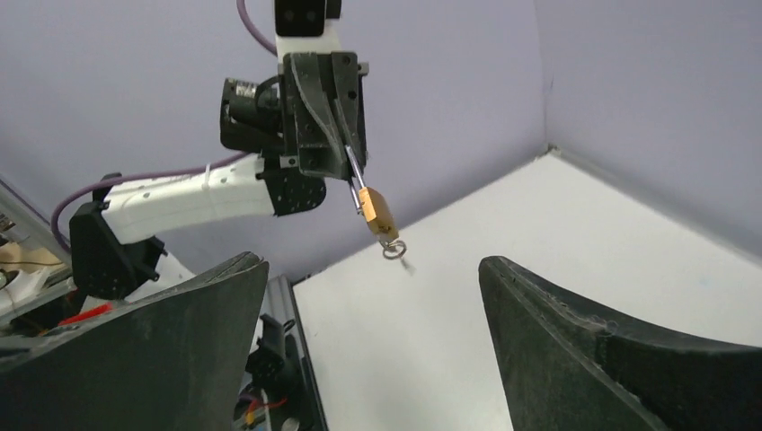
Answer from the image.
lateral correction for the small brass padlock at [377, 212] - Right 0.2 centimetres.
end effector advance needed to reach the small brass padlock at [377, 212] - 6.9 centimetres.
